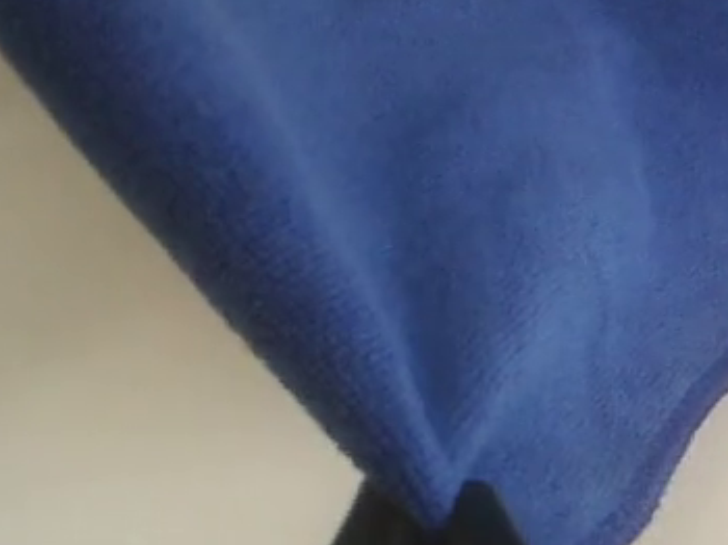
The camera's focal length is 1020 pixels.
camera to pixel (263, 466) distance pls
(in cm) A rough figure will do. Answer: About 24 cm.
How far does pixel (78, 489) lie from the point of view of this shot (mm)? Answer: About 234 mm.
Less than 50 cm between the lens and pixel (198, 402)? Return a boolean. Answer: True
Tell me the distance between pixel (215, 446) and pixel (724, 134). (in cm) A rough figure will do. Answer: About 14 cm.
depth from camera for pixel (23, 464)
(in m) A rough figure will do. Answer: About 0.23 m.
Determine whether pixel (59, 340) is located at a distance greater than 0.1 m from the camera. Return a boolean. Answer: True
